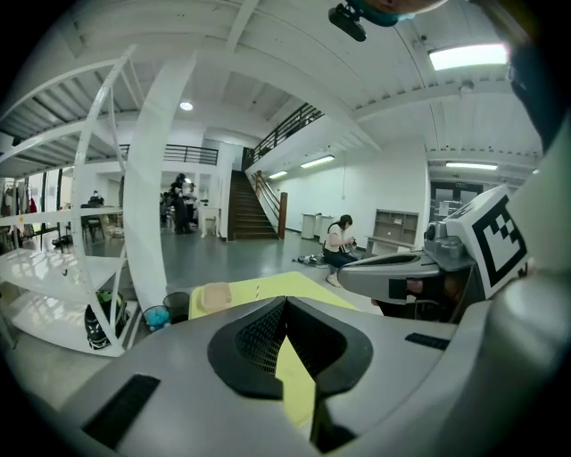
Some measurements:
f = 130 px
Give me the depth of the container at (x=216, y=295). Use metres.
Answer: 0.52
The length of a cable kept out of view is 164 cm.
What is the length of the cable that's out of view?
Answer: The cable is 164 cm long.
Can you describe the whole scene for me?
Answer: A gripper with black fingers reaches over a yellow-green surface in a large, bright indoor space with white walls. A person with dark hair is seated on the right, and a staircase leads up to a railed upper level in the background. White metal shelving stands on the left, and another device with a black-and-white square marker is on the right.
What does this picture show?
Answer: It shows a wide-angle view from a gripper over a yellow-green surface in a big white room with a staircase at the back.
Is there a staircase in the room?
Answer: Yes, there is.
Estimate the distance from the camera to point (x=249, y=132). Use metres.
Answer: 5.80
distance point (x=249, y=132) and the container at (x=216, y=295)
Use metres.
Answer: 7.53
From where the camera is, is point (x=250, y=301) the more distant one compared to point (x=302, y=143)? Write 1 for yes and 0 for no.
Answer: 0
